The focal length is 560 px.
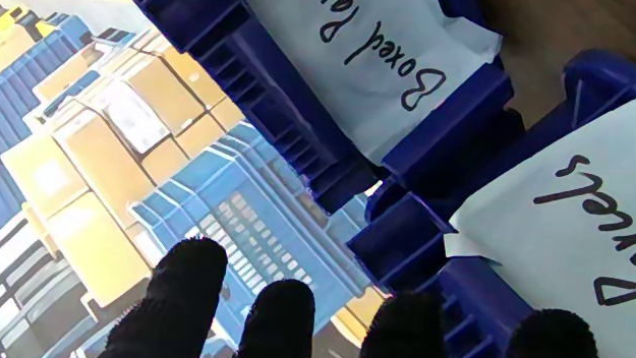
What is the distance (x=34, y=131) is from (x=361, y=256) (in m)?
0.437

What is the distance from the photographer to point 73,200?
51.4 cm

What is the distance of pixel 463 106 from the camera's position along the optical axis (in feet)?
0.864

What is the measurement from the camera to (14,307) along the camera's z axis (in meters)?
0.487

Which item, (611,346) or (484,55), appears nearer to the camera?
(611,346)

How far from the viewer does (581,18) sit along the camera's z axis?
0.265 m

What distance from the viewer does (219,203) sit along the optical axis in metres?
0.512

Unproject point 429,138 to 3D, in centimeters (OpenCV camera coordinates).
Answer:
(4.9, -1.9, 26.3)

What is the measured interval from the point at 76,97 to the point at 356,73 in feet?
1.181

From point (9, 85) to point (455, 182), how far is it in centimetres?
50.2

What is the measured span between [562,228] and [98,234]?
0.405 meters

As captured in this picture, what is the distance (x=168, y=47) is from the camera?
0.566 metres

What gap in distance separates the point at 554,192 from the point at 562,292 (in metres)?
0.038

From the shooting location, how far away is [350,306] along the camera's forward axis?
0.489 meters

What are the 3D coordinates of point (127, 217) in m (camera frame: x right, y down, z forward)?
(-0.181, 0.037, 0.509)

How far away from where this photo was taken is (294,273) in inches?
19.50

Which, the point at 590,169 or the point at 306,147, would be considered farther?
the point at 306,147

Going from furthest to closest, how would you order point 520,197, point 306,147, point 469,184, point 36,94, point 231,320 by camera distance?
point 36,94 > point 231,320 > point 306,147 > point 469,184 > point 520,197

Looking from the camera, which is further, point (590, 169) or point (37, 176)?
point (37, 176)

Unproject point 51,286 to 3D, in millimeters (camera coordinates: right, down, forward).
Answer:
(-247, 100, 488)

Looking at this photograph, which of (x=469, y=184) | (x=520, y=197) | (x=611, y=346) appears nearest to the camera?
(x=611, y=346)

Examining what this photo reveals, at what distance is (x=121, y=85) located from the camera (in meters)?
0.553

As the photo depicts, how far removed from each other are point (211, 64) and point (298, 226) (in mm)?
261
